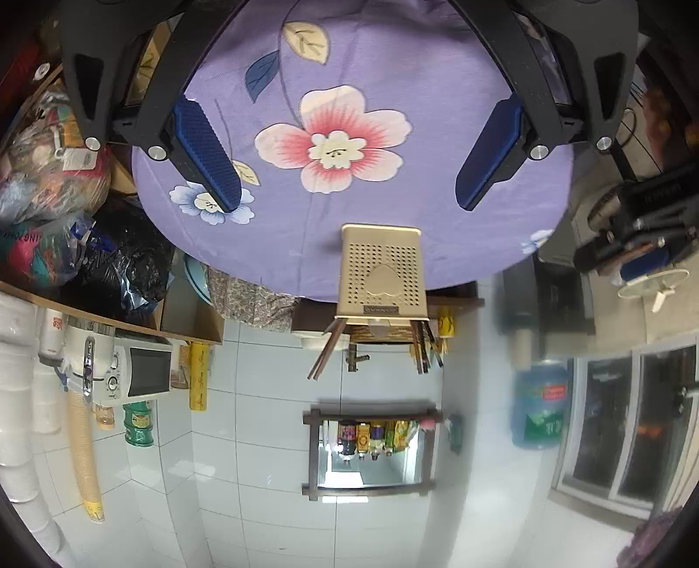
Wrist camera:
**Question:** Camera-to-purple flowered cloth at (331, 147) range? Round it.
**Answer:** It's roughly 0.3 metres from the lens.

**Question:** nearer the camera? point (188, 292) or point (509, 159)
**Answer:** The closer one is point (509, 159).

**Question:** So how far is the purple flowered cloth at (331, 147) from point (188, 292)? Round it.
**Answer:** Roughly 1.4 metres in a straight line.

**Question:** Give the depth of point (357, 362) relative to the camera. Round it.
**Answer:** Close to 1.4 metres.

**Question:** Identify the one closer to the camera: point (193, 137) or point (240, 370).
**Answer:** Going with point (193, 137).

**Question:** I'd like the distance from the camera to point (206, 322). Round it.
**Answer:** 1.4 metres, roughly.

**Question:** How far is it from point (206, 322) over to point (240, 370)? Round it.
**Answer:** Close to 0.3 metres.

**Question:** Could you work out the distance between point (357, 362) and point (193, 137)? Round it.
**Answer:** The distance is about 1.5 metres.

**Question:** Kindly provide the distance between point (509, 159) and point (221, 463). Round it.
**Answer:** Around 1.8 metres, point to point.

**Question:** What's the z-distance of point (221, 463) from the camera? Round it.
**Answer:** Maybe 1.2 metres.

